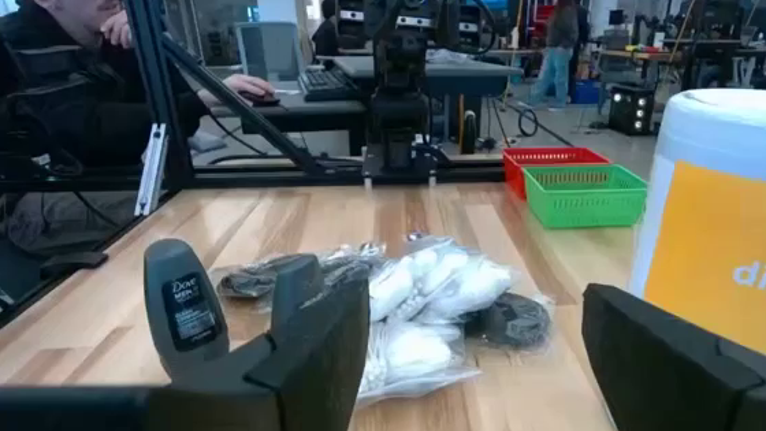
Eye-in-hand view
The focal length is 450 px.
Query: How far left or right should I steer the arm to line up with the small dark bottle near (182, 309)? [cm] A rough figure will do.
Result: Left: 18cm
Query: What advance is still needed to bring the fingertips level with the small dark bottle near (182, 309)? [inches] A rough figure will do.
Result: 6in
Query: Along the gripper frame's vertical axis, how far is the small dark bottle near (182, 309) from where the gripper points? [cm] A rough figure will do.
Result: Down: 11cm
